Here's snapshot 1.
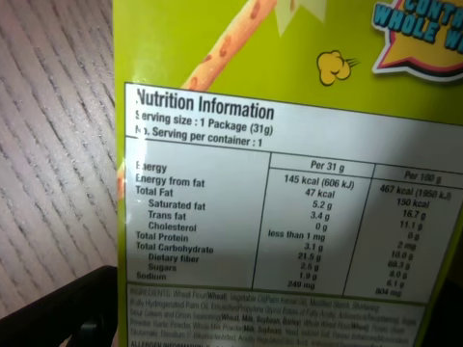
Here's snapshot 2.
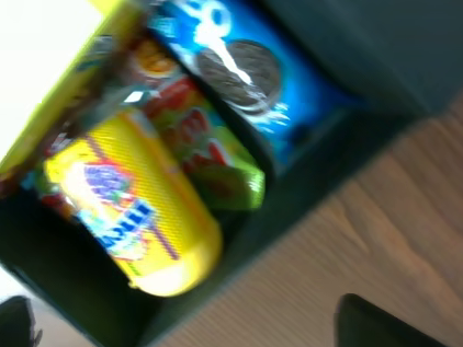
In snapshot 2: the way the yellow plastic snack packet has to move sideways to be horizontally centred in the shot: right.
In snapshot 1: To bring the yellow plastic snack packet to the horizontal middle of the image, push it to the left.
